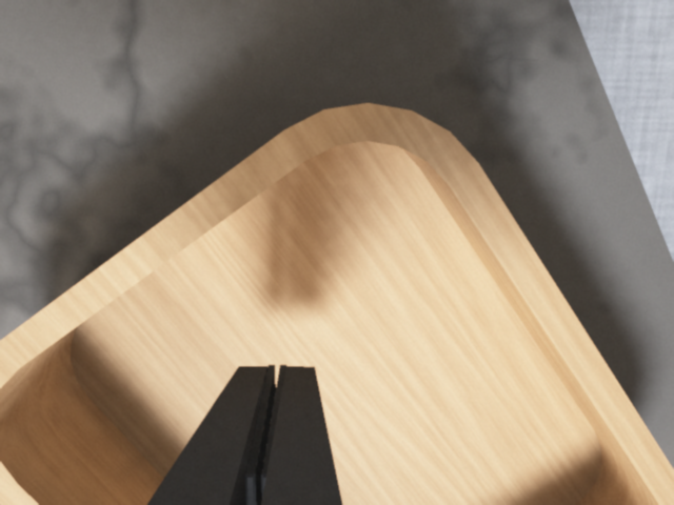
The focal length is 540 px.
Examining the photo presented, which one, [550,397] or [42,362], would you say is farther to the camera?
[550,397]

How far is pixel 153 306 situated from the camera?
14.3 cm

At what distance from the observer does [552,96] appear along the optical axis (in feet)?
0.44

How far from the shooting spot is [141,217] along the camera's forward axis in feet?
0.46

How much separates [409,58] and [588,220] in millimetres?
63

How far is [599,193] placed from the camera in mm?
140

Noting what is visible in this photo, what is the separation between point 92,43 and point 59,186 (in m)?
0.04

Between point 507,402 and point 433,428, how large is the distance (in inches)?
0.87

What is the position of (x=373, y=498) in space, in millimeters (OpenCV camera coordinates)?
(11, 73, 159)

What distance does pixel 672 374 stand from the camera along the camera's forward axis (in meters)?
0.15

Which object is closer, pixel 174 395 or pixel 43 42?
pixel 43 42

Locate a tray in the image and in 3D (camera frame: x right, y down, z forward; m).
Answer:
[345,309], at (0.002, 0.015, 0.144)

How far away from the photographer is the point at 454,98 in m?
0.13

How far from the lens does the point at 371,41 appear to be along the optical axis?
0.13 metres

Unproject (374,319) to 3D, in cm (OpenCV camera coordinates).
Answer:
(1.0, 1.8, 14.5)

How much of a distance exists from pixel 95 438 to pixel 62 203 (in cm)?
6.3

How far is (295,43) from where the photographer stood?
0.13 meters
